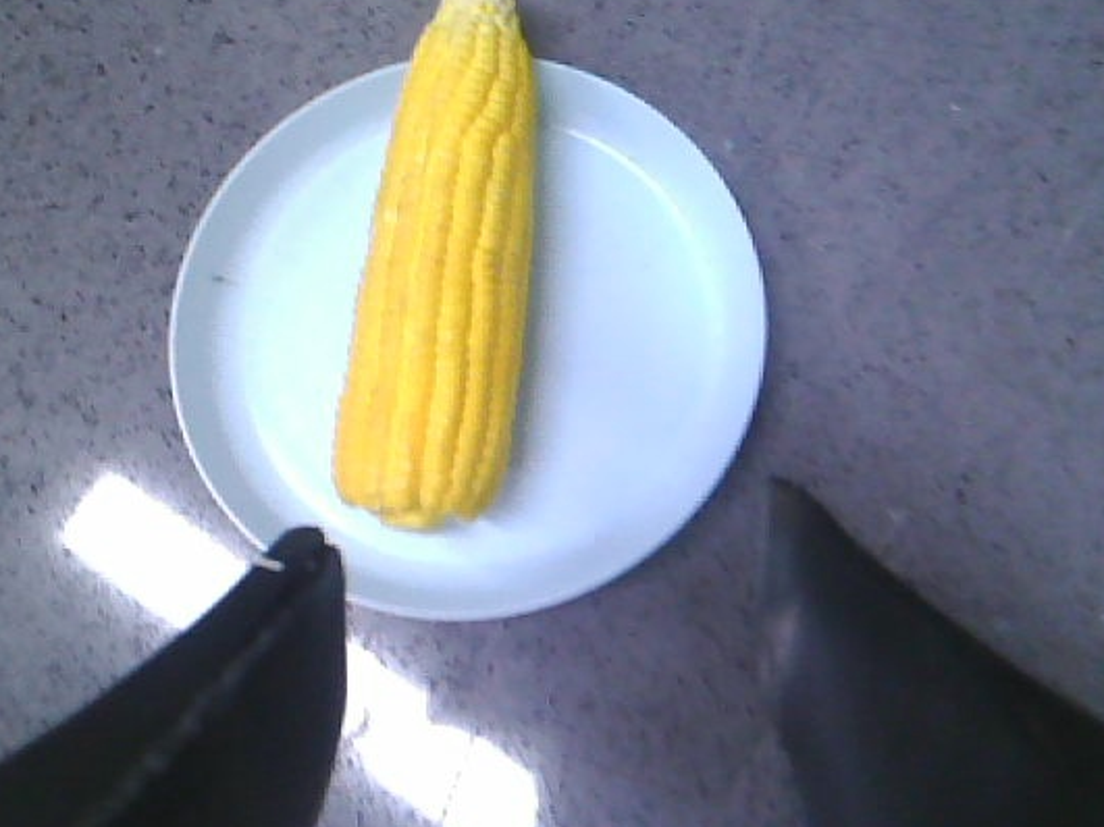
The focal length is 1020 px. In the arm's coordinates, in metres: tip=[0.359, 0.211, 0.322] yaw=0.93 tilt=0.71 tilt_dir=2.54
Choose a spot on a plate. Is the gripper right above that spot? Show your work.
Plate: at (649, 298)
Where the gripper would land: (589, 653)
Gap right in the picture: about 0.023 m
Gap up in the picture: about 0.110 m
Picture right, in the arm's axes = (cos(yaw), sin(yaw)) = (cos(0.93), sin(0.93)) = (0.598, 0.802)
Picture up, in the arm's axes = (-sin(yaw), cos(yaw)) = (-0.802, 0.598)
Move = gap right * picture right + gap up * picture up = 0.023 * (0.598, 0.802) + 0.110 * (-0.802, 0.598) = (-0.074, 0.084) m
New position = tip + move = (0.359, 0.211) + (-0.074, 0.084) = (0.285, 0.295) m
Length of the move = sqrt((-0.074)^2 + 0.084^2) = 0.112 m
Lined up (within 0.02 m)? 0.112 >= 0.02, so no
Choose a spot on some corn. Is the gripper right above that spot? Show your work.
Corn: at (427, 412)
Where the gripper would land: (589, 653)
Gap right in the picture: about -0.043 m
Gap up in the picture: about 0.063 m
Picture right, in the arm's axes = (cos(yaw), sin(yaw)) = (cos(0.93), sin(0.93)) = (0.598, 0.802)
Picture up, in the arm's axes = (-sin(yaw), cos(yaw)) = (-0.802, 0.598)
Move = gap right * picture right + gap up * picture up = -0.043 * (0.598, 0.802) + 0.063 * (-0.802, 0.598) = (-0.076, 0.003) m
New position = tip + move = (0.359, 0.211) + (-0.076, 0.003) = (0.283, 0.214) m
Length of the move = sqrt((-0.076)^2 + 0.003^2) = 0.076 m
Lined up (within 0.02 m)? 0.076 >= 0.02, so no
